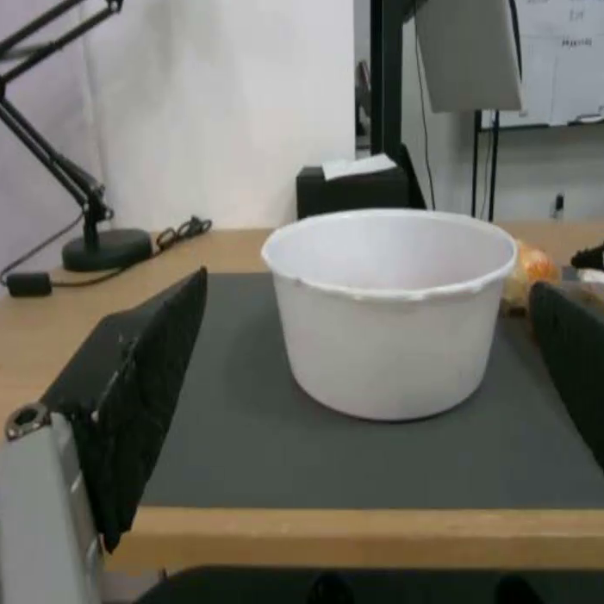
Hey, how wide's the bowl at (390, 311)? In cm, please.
17.6 centimeters
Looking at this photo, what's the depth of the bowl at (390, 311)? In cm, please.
28.9 centimeters
